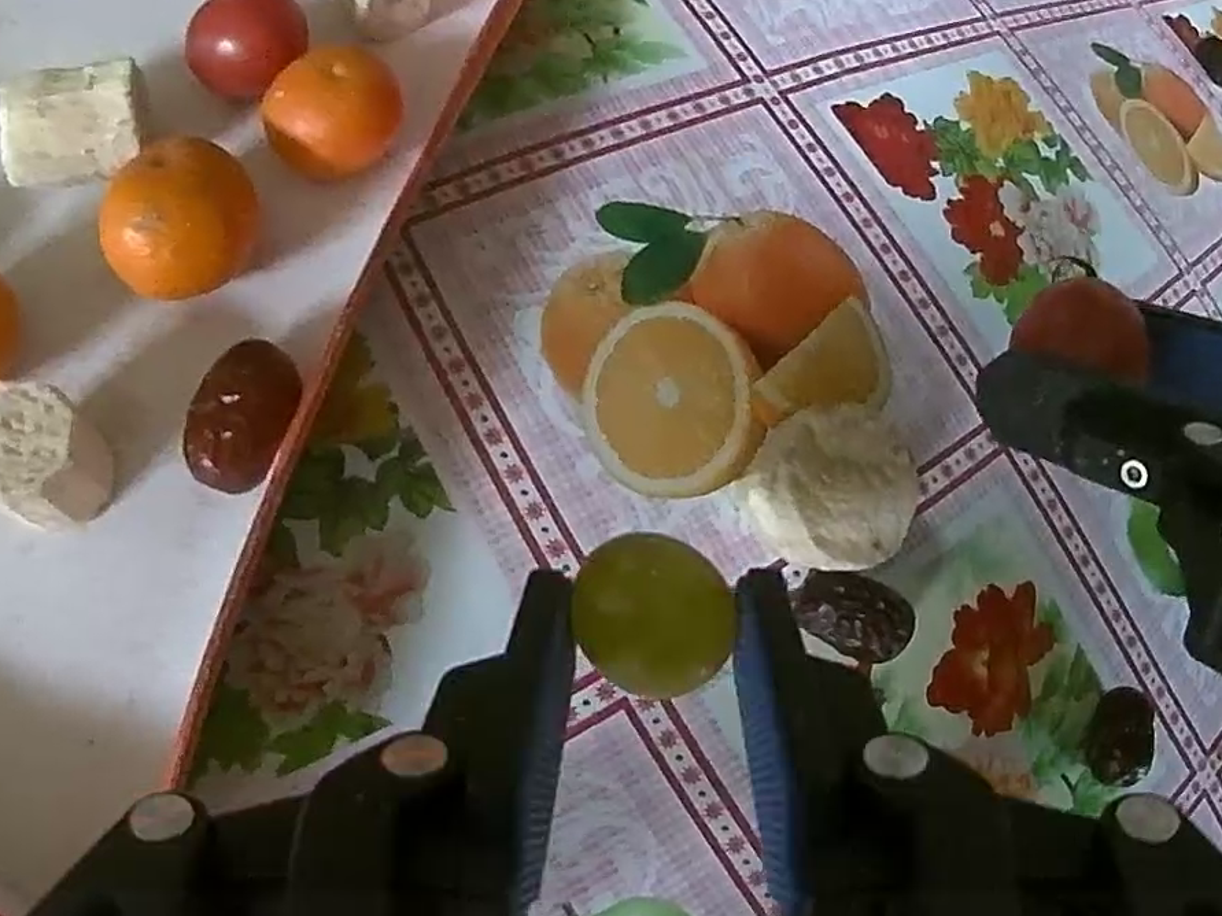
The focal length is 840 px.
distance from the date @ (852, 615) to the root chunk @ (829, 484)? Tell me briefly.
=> About 1.1 inches, straight-line.
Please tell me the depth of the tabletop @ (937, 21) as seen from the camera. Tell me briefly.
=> Somewhere near 11.0 inches.
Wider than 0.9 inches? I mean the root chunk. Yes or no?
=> Yes
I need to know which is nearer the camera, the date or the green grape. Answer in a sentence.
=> The green grape is closer to the camera.
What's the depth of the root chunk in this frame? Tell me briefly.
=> Depth: 6.6 inches.
